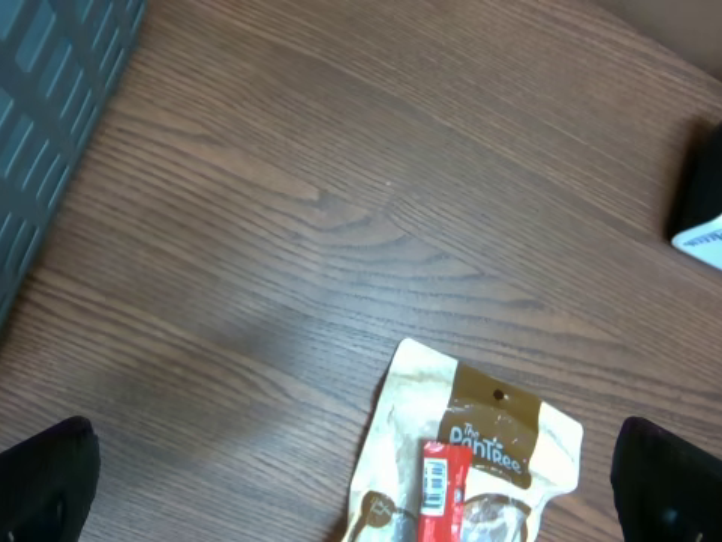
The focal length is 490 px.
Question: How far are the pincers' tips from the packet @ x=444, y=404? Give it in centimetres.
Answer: 24.4

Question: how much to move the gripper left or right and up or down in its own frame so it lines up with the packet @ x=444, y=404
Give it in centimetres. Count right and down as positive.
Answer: [6.4, 14.9]

